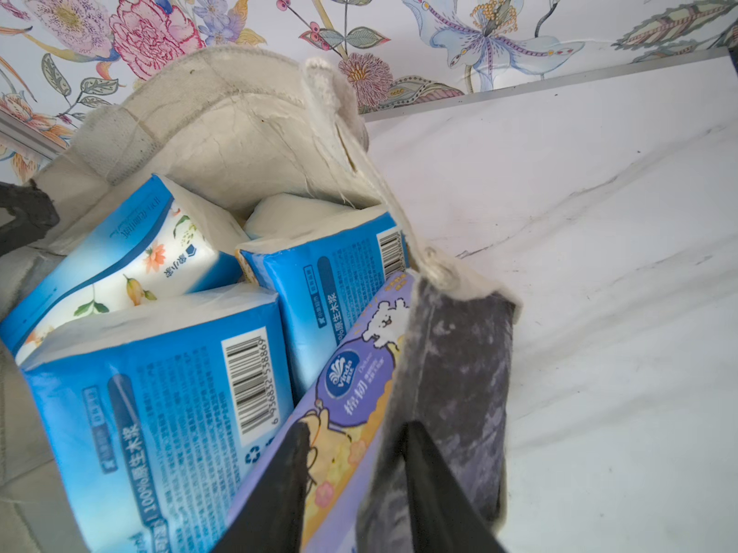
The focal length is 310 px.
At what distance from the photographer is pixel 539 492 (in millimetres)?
298

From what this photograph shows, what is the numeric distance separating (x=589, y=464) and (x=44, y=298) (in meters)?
0.43

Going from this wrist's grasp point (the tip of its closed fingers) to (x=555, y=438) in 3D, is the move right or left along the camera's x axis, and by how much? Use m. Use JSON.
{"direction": "right", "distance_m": 0.178}

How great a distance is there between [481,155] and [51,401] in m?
0.45

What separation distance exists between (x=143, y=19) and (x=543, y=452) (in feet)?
2.29

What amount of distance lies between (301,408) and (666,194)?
1.372 ft

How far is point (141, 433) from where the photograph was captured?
0.12 m

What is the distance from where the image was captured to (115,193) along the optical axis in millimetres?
194

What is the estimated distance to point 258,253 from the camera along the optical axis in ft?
0.51

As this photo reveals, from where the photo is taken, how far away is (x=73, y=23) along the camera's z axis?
417 mm

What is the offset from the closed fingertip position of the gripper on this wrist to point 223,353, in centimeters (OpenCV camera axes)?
(-6.0, -1.6, 3.7)

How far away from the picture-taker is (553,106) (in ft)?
1.32

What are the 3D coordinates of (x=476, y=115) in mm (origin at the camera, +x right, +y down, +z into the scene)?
(149, -210, 432)

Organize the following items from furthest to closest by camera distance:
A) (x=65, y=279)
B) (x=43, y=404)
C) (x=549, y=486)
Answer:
(x=549, y=486) > (x=65, y=279) > (x=43, y=404)

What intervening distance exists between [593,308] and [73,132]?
96.2 cm

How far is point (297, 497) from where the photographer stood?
82mm

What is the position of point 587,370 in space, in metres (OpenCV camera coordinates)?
(0.211, 0.084, 0.313)

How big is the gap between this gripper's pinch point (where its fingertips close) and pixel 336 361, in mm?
48

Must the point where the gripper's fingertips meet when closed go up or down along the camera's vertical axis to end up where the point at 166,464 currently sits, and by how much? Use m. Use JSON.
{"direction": "down", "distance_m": 0.022}

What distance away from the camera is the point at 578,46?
0.41m

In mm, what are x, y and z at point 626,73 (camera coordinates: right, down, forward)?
(321, -236, 393)

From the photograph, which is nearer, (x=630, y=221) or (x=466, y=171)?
(x=630, y=221)

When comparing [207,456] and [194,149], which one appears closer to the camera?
[207,456]

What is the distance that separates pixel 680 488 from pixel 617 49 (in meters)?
0.46

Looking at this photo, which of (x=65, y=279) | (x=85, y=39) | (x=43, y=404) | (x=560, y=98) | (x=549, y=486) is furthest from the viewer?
(x=85, y=39)

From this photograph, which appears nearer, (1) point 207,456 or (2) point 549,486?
(1) point 207,456

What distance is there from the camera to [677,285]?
312 mm
